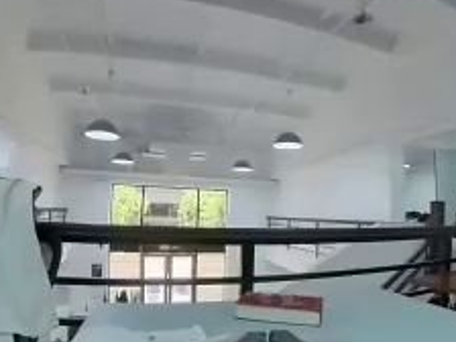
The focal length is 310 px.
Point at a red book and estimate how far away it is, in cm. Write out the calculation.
Location: (281, 310)
Endpoints: (237, 307), (322, 311)
Span in pixels = sqrt((322 - 237)^2 + (311 - 307)^2) = 85 px
Actual span: about 27.1 cm
Distance = focal length * actual span / span in pixels = 310 * 27.1 / 85 = 98.8 cm
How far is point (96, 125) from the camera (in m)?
3.942
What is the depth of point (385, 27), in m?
4.003
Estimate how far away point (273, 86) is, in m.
5.606
